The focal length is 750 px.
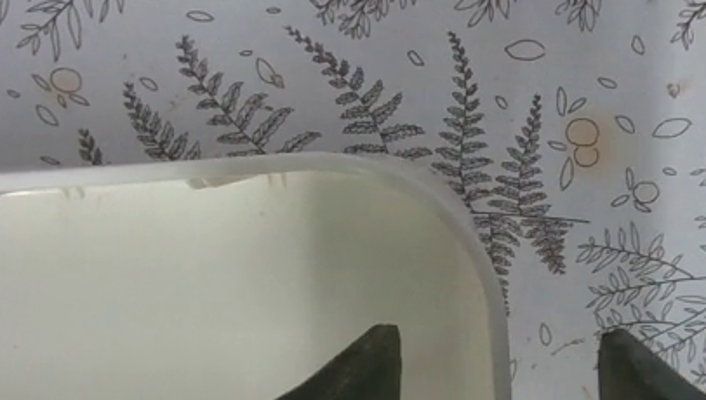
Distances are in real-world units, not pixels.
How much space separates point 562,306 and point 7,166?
0.510 ft

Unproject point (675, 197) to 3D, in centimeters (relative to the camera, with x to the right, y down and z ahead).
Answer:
(8.8, -0.1, 19.5)

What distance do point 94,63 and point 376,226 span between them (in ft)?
0.283

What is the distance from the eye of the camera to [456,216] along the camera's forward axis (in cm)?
20.0

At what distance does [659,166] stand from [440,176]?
0.197 ft

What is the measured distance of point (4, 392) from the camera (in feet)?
0.751

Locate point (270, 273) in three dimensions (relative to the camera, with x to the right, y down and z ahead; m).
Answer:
(-0.021, 0.020, 0.213)

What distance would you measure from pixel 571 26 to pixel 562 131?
0.028 meters

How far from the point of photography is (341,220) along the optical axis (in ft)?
0.678

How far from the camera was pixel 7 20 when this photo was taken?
0.221 m

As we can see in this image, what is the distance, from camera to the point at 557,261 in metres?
0.202

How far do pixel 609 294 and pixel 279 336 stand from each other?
3.64 inches

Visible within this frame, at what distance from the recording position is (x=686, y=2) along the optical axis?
0.191 m

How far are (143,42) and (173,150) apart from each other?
1.14 inches

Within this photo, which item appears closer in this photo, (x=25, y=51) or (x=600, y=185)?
(x=600, y=185)

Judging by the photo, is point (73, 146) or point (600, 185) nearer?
point (600, 185)

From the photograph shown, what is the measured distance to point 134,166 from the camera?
0.693ft

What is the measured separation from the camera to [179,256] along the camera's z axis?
0.216 metres

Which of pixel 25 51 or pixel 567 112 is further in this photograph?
pixel 25 51

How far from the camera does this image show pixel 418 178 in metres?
0.204

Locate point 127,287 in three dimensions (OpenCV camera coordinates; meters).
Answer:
(-0.060, 0.025, 0.220)
